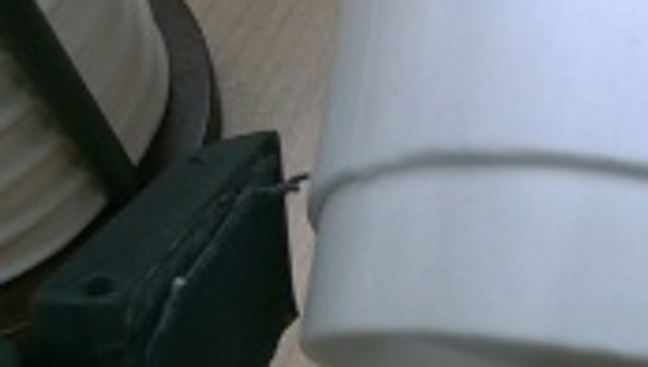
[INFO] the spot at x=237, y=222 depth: 8.2 cm
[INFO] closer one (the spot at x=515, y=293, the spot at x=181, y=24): The spot at x=515, y=293
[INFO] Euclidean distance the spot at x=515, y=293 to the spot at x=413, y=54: 2.2 cm
